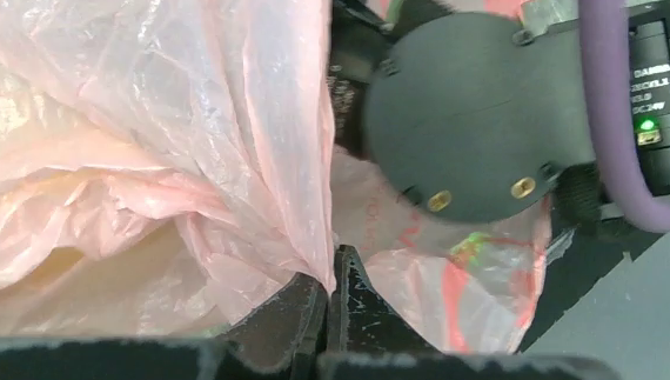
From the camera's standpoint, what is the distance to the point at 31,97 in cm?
23.9

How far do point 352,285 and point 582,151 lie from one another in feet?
0.356

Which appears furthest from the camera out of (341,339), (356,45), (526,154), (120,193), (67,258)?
(67,258)

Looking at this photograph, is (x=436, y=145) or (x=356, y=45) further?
(x=356, y=45)

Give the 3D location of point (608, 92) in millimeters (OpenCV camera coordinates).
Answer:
(68, -24, 122)

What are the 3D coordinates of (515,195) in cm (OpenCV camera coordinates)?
(6.5, 0.2, 18.0)

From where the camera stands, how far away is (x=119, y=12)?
21.9cm

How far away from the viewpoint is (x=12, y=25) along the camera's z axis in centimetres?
22.4

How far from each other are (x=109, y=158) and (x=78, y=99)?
0.093 feet

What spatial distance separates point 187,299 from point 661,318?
414 millimetres

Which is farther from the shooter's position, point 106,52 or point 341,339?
point 106,52

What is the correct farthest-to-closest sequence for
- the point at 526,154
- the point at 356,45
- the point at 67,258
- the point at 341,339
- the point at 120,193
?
1. the point at 67,258
2. the point at 120,193
3. the point at 356,45
4. the point at 526,154
5. the point at 341,339

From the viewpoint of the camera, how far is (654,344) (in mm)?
436

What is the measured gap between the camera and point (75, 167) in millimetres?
235

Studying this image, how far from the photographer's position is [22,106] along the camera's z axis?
9.49 inches

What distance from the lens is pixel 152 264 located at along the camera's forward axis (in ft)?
0.922

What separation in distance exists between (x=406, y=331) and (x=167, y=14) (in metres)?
0.184

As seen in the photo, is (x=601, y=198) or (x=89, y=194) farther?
(x=89, y=194)

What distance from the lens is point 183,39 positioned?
215 millimetres

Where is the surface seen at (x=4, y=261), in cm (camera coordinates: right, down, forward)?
(-16.0, 3.5, 25.1)

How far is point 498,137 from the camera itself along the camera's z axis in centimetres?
17.8

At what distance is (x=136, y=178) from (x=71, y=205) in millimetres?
37

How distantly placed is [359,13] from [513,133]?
8.9 cm
